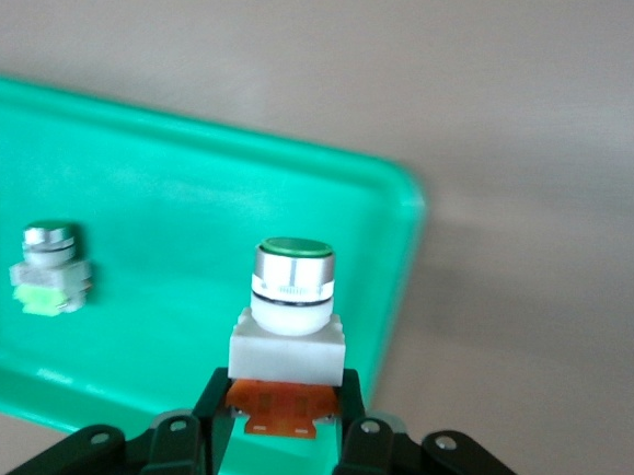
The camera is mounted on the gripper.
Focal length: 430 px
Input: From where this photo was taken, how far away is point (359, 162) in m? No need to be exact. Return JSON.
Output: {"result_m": 0.24}
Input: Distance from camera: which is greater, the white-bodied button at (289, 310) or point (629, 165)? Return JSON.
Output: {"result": "point (629, 165)"}
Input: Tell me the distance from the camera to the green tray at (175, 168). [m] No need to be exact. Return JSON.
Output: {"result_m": 0.28}
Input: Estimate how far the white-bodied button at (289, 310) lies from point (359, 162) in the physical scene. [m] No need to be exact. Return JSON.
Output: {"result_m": 0.13}
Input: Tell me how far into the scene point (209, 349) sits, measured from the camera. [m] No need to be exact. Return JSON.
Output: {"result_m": 0.31}
